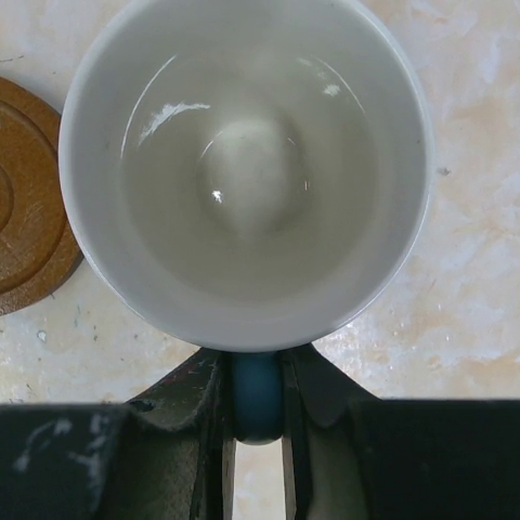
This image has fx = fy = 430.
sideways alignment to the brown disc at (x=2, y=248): Left: 12 cm.
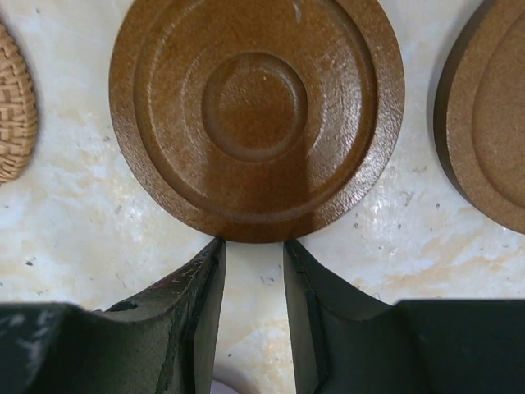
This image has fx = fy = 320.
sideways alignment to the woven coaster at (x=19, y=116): Left: 10 cm.
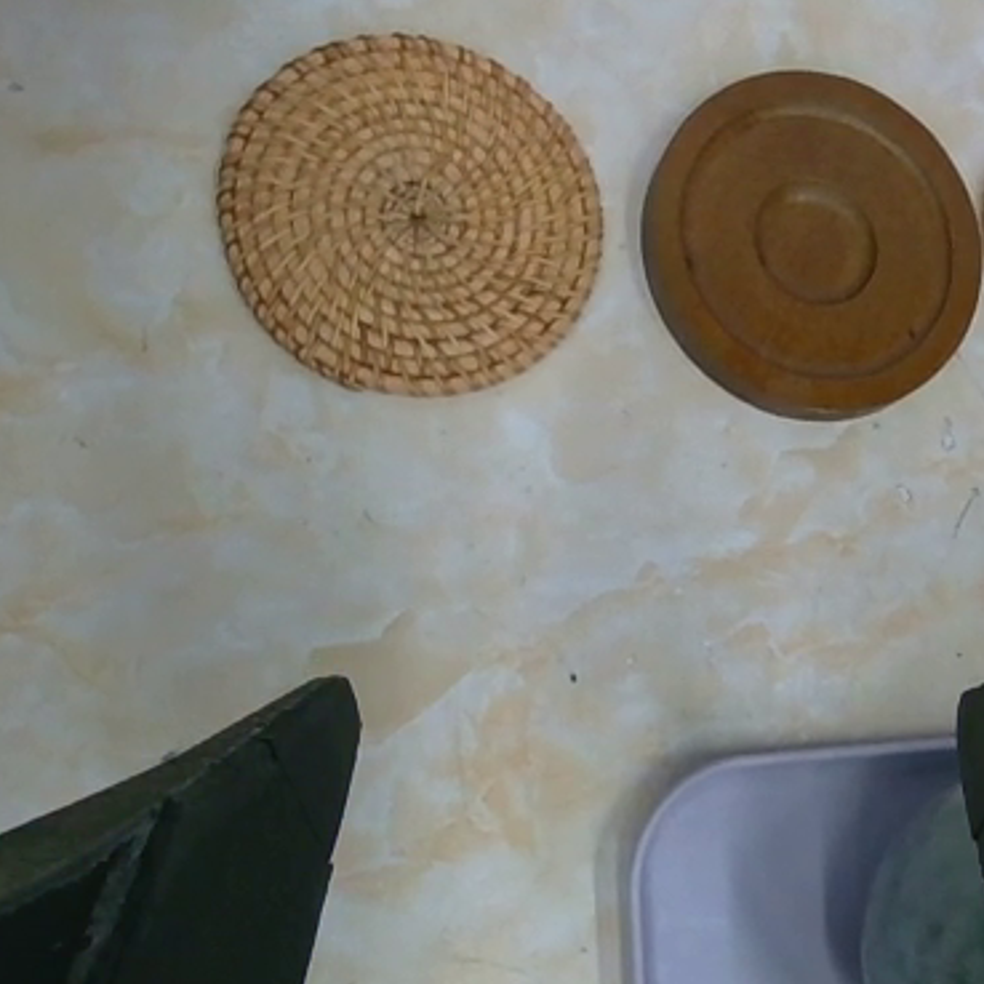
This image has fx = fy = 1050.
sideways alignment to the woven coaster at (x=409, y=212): Left: 7 cm.
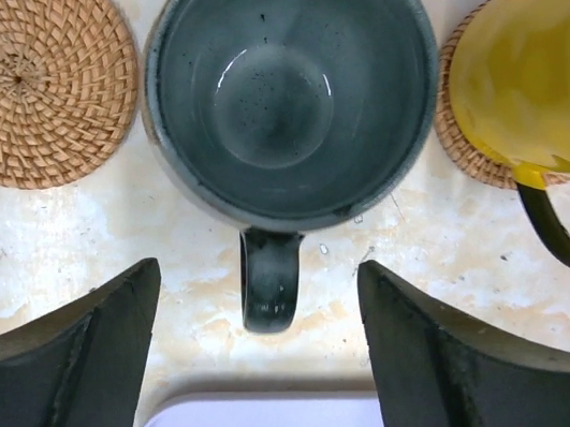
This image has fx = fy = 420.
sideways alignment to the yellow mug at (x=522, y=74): Right: 9 cm.
